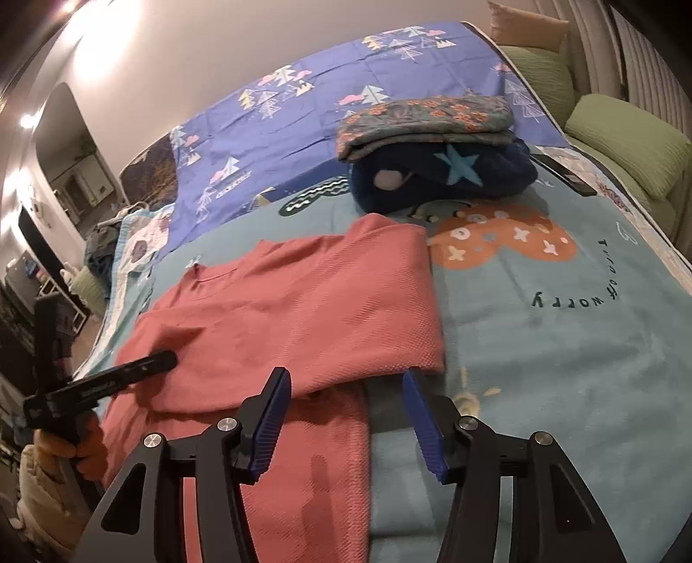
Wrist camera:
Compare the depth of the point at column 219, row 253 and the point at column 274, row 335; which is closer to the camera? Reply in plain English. In the depth comparison of the point at column 219, row 253 and the point at column 274, row 335, the closer one is the point at column 274, row 335.
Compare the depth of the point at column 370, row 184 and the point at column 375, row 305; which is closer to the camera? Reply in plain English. In the depth comparison of the point at column 370, row 184 and the point at column 375, row 305, the closer one is the point at column 375, row 305.
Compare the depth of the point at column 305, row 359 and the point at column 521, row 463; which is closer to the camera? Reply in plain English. In the depth comparison of the point at column 305, row 359 and the point at column 521, row 463, the closer one is the point at column 521, row 463.
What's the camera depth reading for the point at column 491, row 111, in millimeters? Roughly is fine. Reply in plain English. The camera depth at the point at column 491, row 111 is 197 mm.
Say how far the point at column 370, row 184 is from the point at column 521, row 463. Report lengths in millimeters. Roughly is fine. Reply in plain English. The straight-line distance between the point at column 370, row 184 and the point at column 521, row 463 is 267 mm.
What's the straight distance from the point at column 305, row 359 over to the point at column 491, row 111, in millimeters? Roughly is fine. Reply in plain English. The distance of the point at column 305, row 359 from the point at column 491, row 111 is about 301 mm.
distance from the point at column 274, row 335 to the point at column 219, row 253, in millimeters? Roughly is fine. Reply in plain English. Going straight from the point at column 274, row 335 to the point at column 219, row 253 covers 257 mm.
